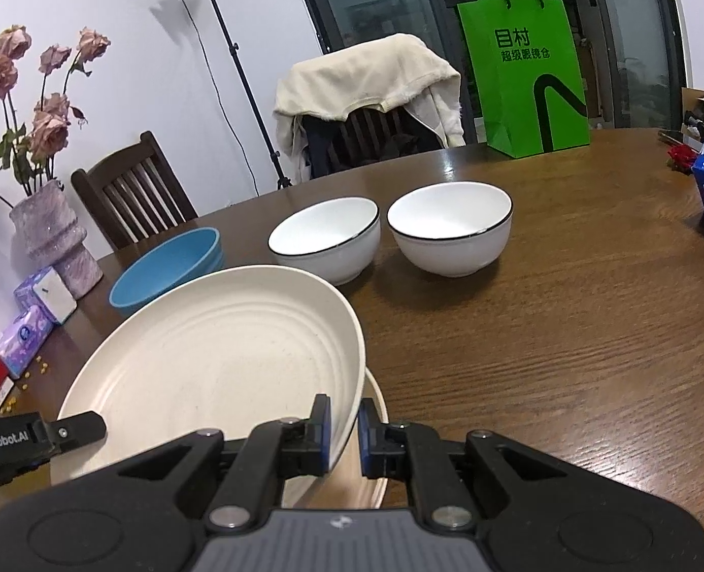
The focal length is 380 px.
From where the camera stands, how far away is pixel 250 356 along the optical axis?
0.200 meters

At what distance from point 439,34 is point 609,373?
2.005m

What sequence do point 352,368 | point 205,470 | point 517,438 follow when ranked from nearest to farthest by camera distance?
point 205,470, point 352,368, point 517,438

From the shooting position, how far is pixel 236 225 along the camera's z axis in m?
0.624

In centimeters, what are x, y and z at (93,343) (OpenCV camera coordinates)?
(-37.1, 7.5, 44.7)

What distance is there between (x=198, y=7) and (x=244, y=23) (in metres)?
0.236

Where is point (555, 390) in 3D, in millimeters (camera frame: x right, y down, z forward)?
(133, 65, 213)

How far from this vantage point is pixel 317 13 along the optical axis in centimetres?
154.8

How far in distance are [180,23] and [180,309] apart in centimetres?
180.1

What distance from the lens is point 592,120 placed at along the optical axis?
2.826 metres

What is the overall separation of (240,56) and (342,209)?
1517mm

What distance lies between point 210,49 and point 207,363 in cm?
171.6

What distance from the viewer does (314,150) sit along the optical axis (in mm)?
1318

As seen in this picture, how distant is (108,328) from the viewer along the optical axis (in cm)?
47.1

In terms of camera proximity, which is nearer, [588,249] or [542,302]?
[542,302]

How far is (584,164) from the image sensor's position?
0.478 m

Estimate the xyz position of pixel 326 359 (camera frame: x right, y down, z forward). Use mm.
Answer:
(-12, 35, 178)

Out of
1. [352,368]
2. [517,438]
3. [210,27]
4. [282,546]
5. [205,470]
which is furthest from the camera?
[210,27]

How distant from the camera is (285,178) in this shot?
177.4cm

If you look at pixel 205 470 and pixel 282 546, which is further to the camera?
pixel 205 470

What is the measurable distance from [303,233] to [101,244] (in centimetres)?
76.8

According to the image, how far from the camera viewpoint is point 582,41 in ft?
8.523

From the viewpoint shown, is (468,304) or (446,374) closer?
(446,374)
